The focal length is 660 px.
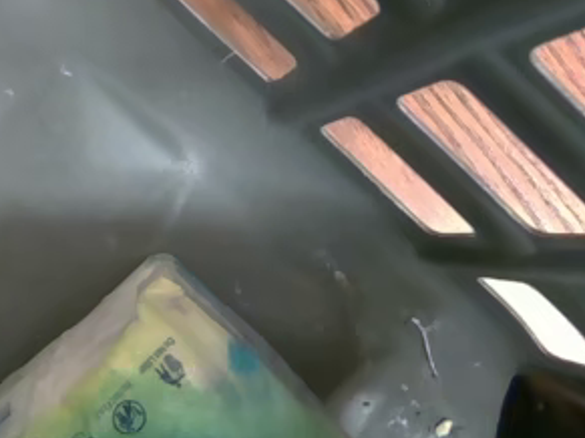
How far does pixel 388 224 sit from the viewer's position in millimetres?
161

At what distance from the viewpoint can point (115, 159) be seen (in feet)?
0.462

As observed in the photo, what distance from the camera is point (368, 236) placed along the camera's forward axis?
16.0cm

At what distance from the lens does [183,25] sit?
14.5cm

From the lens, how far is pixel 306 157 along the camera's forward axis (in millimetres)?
155

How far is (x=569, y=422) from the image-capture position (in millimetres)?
88

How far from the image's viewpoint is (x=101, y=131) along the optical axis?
0.458 ft

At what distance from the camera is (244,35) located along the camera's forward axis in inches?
5.80

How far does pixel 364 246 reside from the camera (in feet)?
0.525
